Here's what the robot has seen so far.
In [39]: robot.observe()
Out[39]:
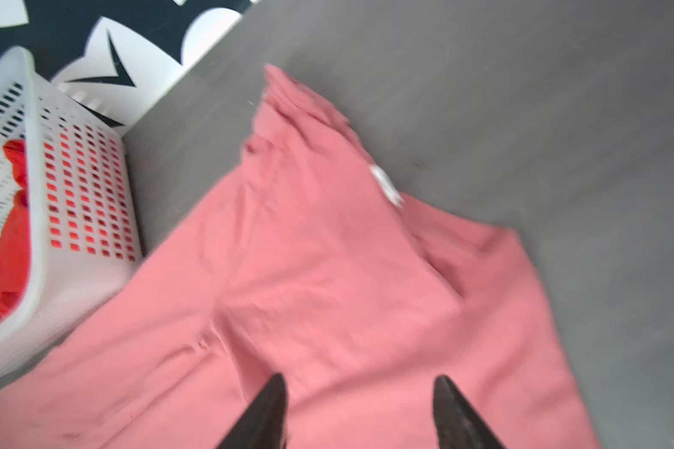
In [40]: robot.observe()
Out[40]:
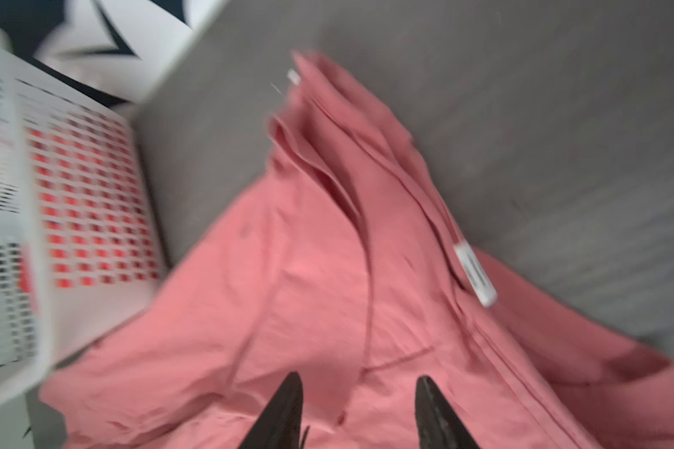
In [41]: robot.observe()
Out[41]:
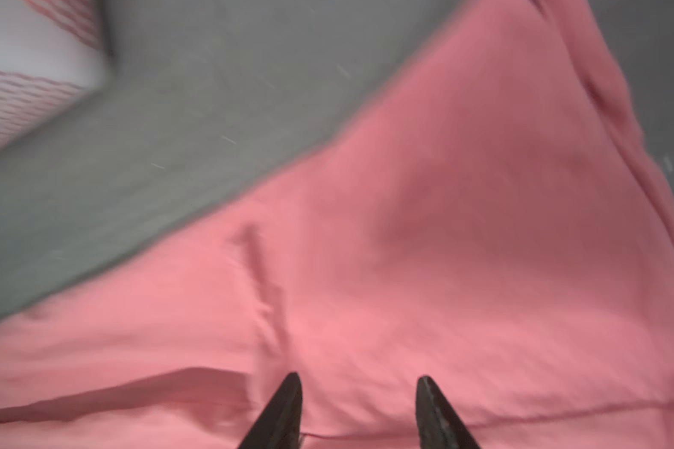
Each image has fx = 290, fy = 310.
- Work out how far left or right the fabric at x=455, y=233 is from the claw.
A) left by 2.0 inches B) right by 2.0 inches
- B
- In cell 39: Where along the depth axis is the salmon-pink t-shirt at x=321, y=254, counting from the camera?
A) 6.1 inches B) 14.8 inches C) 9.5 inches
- C
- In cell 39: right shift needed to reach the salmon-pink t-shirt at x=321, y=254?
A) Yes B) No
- B
